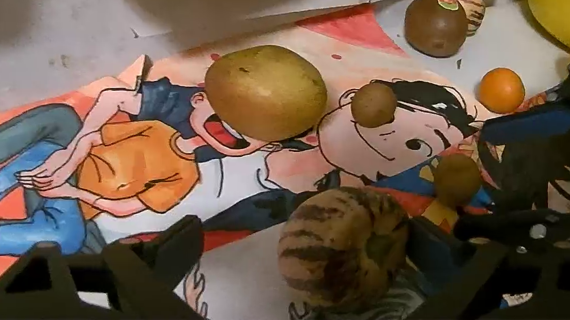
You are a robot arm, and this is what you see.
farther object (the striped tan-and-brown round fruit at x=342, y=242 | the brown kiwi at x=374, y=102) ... brown kiwi
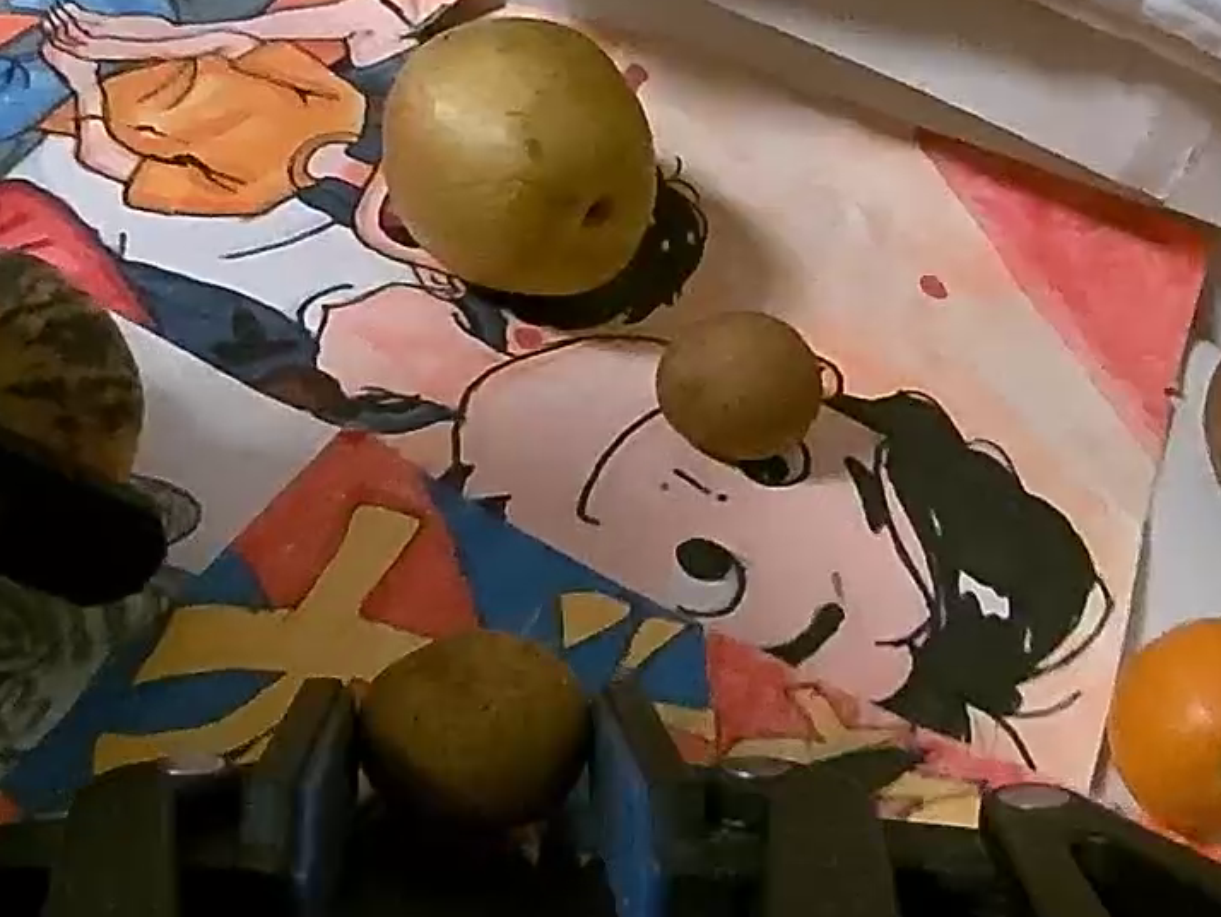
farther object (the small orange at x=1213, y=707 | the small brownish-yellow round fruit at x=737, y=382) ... small brownish-yellow round fruit
